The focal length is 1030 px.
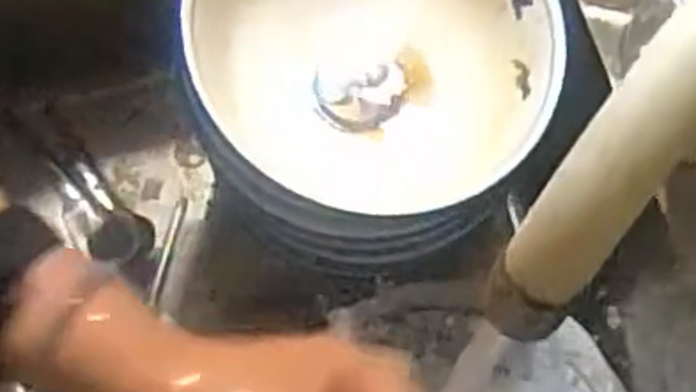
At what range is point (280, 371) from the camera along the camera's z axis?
394 millimetres

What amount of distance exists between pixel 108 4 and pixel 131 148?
137 millimetres

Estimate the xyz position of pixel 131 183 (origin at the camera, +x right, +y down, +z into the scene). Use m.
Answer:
(-0.163, -0.010, 0.787)

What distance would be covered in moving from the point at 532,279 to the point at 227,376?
163mm

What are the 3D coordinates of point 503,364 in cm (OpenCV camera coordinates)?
(10.5, 11.3, 69.4)

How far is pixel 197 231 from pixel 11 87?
171mm

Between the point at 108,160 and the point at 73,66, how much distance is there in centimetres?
7.9

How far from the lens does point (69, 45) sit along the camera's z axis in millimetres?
728

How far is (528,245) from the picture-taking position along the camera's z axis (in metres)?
0.26

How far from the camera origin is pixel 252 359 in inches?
15.55

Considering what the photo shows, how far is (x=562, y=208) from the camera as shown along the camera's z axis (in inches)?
9.90

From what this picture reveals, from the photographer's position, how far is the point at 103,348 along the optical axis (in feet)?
1.24

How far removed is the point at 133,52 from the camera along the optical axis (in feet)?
2.39

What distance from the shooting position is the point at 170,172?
30.97 inches

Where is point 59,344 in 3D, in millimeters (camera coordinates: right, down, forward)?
(-102, 52, 373)

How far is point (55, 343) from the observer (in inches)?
14.67

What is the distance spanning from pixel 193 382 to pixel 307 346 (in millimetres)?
46

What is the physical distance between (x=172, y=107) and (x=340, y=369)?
47.3cm
